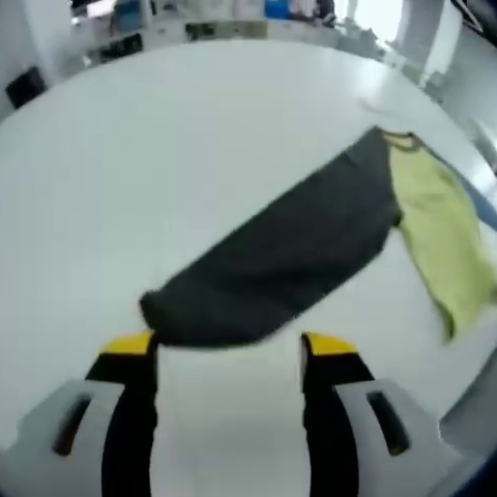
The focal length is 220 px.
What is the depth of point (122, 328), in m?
0.18
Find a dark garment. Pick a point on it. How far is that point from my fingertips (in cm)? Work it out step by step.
Where the fingertips would meet: pixel (222, 328), depth ≈ 12.4 cm
Dark garment: pixel (325, 228), depth ≈ 22.0 cm
Ahead = object depth − fingertip depth = 22.0 − 12.4 = 9.6 cm
Right of the fingertips ≈ 10.8 cm
Down from the fingertips ≈ -6.7 cm
Distance = √(ahead² + right² + down²) = √(9.6² + 10.8² + (-6.7)²) = 15.9 cm
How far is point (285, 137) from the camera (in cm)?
29.0
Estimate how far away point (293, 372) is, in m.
0.16
